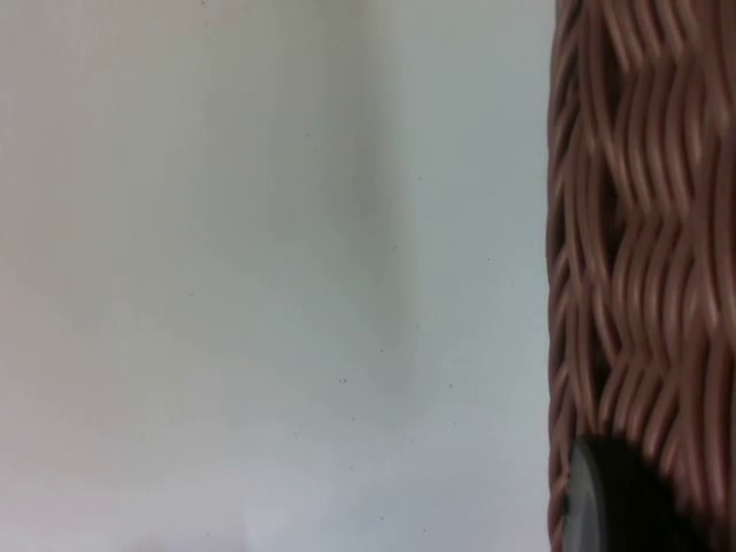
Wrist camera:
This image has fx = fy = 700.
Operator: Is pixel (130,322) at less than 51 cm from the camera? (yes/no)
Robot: yes
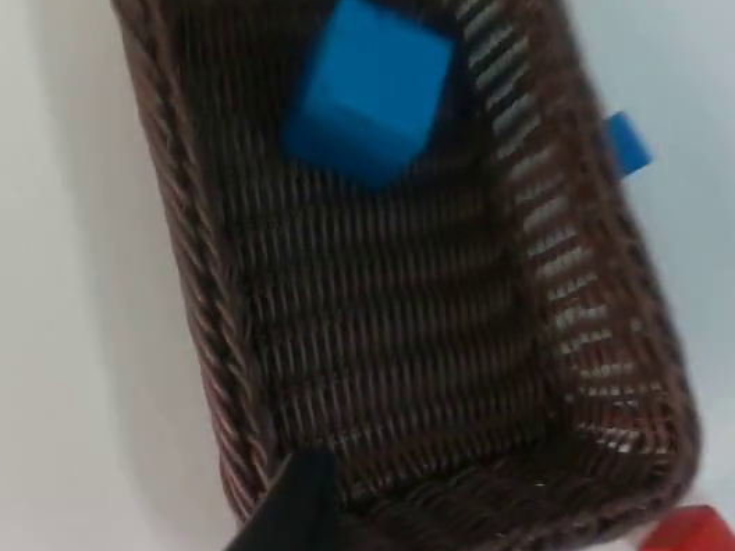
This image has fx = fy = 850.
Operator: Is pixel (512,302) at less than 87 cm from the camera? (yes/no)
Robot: yes
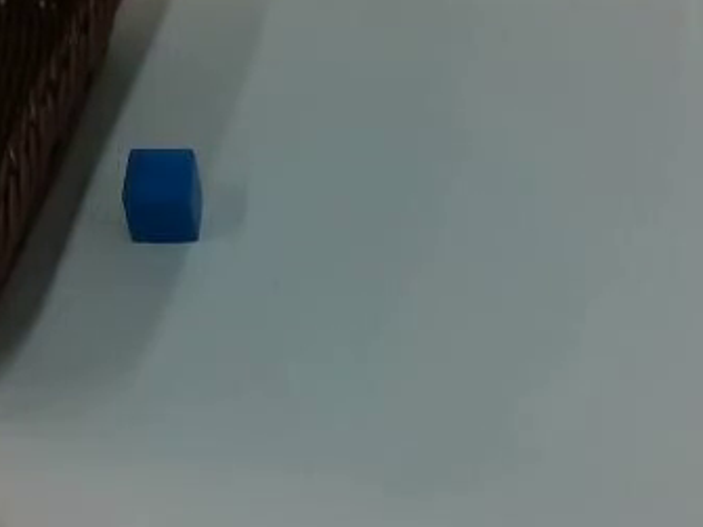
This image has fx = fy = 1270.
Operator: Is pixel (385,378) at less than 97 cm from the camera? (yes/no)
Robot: yes
